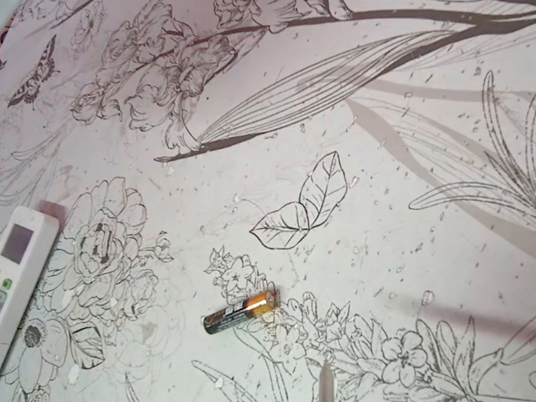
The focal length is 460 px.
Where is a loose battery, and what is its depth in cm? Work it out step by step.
Pixel: (242, 312)
Opposite edges: (203, 327), (278, 297)
Size in the image = √((278 − 203)² + (327 − 297)²) = 81 px
Real size ≈ 4.5 cm
Distance = focal length × real size / size in the image = 460 × 4.5 / 81 = 25.6 cm
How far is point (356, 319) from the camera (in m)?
0.22
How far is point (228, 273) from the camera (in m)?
0.27
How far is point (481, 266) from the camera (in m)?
0.19
